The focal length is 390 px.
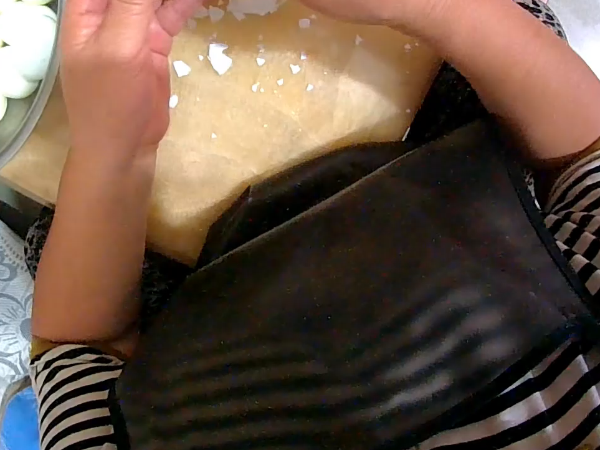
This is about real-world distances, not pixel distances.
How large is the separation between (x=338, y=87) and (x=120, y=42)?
19.8 cm

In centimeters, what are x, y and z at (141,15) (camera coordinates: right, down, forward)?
(-7.3, -10.0, 15.3)

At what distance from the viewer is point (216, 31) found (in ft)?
0.881

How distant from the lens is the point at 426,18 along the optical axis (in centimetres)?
17.1

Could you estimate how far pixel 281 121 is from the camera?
0.315 m

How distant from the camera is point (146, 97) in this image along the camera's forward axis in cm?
18.6

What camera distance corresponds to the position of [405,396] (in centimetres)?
17.8

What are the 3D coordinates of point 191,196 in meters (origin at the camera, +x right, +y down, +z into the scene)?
(-0.096, -0.025, 0.331)

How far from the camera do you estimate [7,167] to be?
284 mm

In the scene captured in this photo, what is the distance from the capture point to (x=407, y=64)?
0.308 m

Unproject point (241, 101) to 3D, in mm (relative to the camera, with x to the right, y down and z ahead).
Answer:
(-46, -101, 301)

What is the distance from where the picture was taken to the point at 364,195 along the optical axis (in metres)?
0.243

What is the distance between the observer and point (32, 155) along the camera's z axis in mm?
291
